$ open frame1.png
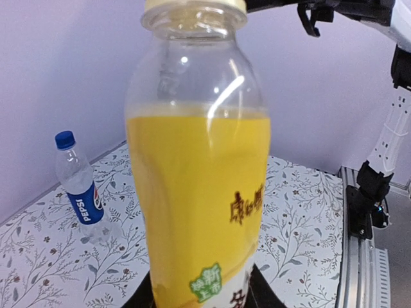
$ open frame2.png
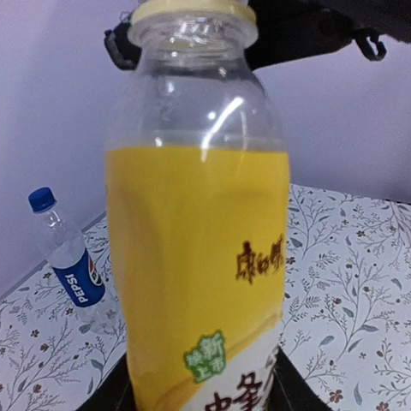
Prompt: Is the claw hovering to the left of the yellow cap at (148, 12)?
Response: No.

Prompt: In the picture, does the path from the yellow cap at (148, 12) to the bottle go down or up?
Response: Down.

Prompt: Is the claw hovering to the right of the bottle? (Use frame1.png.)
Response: Yes.

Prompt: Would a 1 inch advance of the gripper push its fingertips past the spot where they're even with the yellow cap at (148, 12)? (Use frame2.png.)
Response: Yes.

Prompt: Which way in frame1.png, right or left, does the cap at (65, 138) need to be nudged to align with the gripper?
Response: Right.

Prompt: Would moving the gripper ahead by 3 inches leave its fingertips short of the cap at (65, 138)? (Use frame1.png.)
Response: Yes.

